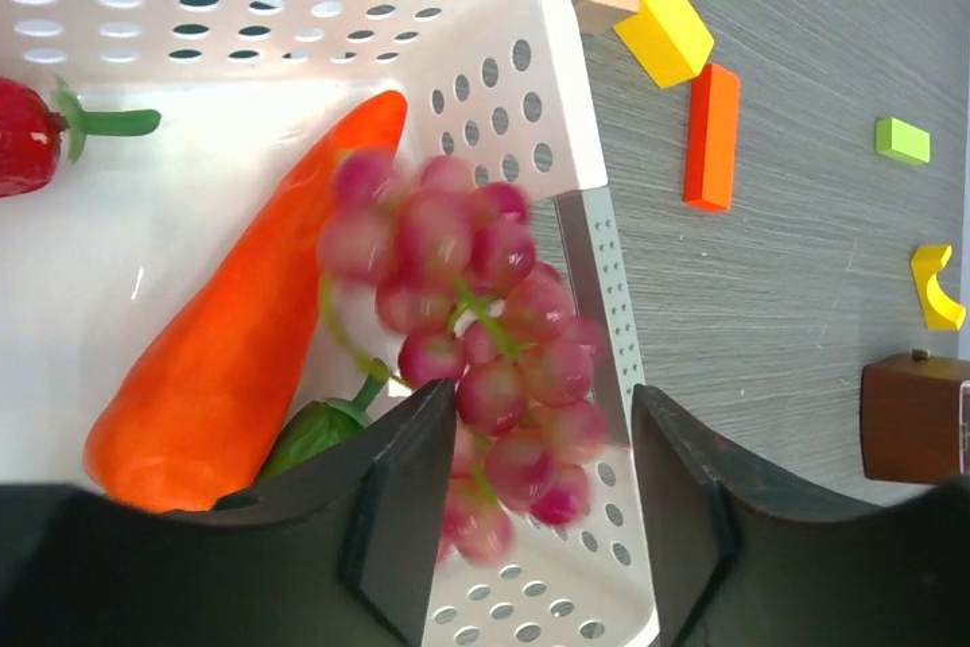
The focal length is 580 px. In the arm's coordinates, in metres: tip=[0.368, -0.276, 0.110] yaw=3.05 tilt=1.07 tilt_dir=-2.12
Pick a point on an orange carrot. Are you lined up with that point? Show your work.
Orange carrot: pixel (237, 337)
Spot straight below the gripper: (538, 396)
Gap right in the image: about -0.060 m
Gap up in the image: about 0.016 m
Image right, in the arm's axes = (cos(yaw), sin(yaw)) = (cos(3.05), sin(3.05)) = (-0.996, 0.091)
Image up, in the arm's axes = (-sin(yaw), cos(yaw)) = (-0.091, -0.996)
Move = gap right * image right + gap up * image up = -0.060 * (-0.996, 0.091) + 0.016 * (-0.091, -0.996) = (0.058, -0.021) m
Target = tip + move = (0.368, -0.276) + (0.058, -0.021) = (0.426, -0.297) m
Distance to move = sqrt(0.058^2 + (-0.021)^2) = 0.062 m
Lined up (within 0.02 m)? 0.062 >= 0.02, so no
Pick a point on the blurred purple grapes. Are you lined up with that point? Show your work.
Blurred purple grapes: pixel (478, 309)
Spot straight below the gripper: (538, 396)
Gap right in the image: about -0.016 m
Gap up in the image: about 0.022 m
Image right, in the arm's axes = (cos(yaw), sin(yaw)) = (cos(3.05), sin(3.05)) = (-0.996, 0.091)
Image up, in the arm's axes = (-sin(yaw), cos(yaw)) = (-0.091, -0.996)
Move = gap right * image right + gap up * image up = -0.016 * (-0.996, 0.091) + 0.022 * (-0.091, -0.996) = (0.014, -0.023) m
Target = tip + move = (0.368, -0.276) + (0.014, -0.023) = (0.382, -0.299) m
Distance to move = sqrt(0.014^2 + (-0.023)^2) = 0.027 m
Lined up (within 0.02 m)? 0.027 >= 0.02, so no
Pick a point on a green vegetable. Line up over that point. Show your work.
Green vegetable: pixel (310, 429)
Spot straight below the gripper: (538, 396)
Gap right in the image: about -0.038 m
Gap up in the image: about -0.012 m
Image right, in the arm's axes = (cos(yaw), sin(yaw)) = (cos(3.05), sin(3.05)) = (-0.996, 0.091)
Image up, in the arm's axes = (-sin(yaw), cos(yaw)) = (-0.091, -0.996)
Move = gap right * image right + gap up * image up = -0.038 * (-0.996, 0.091) + (-0.012) * (-0.091, -0.996) = (0.039, 0.008) m
Target = tip + move = (0.368, -0.276) + (0.039, 0.008) = (0.407, -0.268) m
Distance to move = sqrt(0.039^2 + 0.008^2) = 0.040 m
Lined up already (within 0.02 m)? 0.040 >= 0.02, so no
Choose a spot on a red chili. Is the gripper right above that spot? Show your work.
Red chili: pixel (14, 134)
Spot straight below the gripper: (538, 396)
Gap right in the image: about -0.105 m
Gap up in the image: about 0.062 m
Image right, in the arm's axes = (cos(yaw), sin(yaw)) = (cos(3.05), sin(3.05)) = (-0.996, 0.091)
Image up, in the arm's axes = (-sin(yaw), cos(yaw)) = (-0.091, -0.996)
Move = gap right * image right + gap up * image up = -0.105 * (-0.996, 0.091) + 0.062 * (-0.091, -0.996) = (0.099, -0.071) m
Target = tip + move = (0.368, -0.276) + (0.099, -0.071) = (0.467, -0.347) m
Distance to move = sqrt(0.099^2 + (-0.071)^2) = 0.122 m
Lined up (within 0.02 m)? 0.122 >= 0.02, so no
